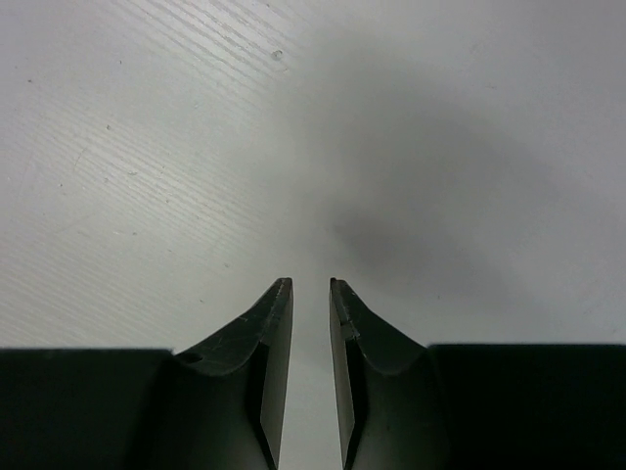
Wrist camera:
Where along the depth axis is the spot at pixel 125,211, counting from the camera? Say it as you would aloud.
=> nineteen centimetres
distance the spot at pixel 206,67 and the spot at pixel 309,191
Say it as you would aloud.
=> seven centimetres
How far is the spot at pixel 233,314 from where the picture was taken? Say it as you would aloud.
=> twenty-one centimetres
